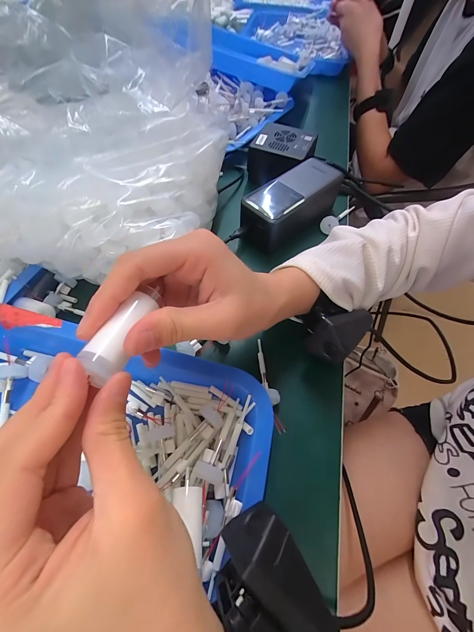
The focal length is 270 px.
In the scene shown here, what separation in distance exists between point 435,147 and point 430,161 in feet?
0.083

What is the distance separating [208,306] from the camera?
153mm

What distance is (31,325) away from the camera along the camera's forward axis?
21.0 centimetres

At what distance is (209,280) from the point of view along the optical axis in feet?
0.514

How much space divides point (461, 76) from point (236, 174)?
0.384 metres

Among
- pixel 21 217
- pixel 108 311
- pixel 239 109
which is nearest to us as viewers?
pixel 108 311

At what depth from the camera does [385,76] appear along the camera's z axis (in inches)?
27.32

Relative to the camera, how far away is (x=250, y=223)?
0.310m

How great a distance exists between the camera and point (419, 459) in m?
0.332

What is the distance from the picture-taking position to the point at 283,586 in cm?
13.0

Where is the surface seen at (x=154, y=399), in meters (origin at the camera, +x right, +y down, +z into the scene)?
(-0.066, 0.067, 0.219)

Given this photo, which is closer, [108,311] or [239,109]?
[108,311]

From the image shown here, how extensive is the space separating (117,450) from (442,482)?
1.088ft

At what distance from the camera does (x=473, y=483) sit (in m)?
0.268

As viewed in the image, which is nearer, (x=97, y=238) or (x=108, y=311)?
(x=108, y=311)

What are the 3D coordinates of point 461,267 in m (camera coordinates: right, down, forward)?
(0.199, -0.043, 0.243)

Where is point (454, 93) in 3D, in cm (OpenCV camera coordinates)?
(34.7, -35.5, 43.7)

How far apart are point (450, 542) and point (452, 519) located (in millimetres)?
25

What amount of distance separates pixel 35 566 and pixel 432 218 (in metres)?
0.334

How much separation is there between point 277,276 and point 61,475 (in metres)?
0.172

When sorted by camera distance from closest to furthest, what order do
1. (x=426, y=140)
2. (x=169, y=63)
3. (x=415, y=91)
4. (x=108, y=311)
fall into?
(x=108, y=311) < (x=169, y=63) < (x=426, y=140) < (x=415, y=91)

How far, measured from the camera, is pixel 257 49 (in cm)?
54.9

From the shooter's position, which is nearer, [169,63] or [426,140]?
[169,63]
